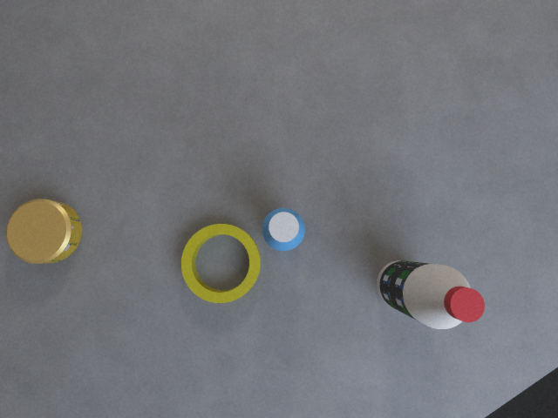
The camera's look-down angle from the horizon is 84 deg.
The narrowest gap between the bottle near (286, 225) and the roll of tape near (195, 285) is 16 millimetres.
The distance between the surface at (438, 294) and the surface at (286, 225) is 158 millimetres.
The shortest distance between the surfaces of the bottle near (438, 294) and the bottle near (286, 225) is 119 millimetres.
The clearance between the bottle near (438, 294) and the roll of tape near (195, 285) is 160 millimetres.
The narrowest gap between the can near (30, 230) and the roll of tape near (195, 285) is 147 millimetres.
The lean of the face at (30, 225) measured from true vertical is 90 deg.
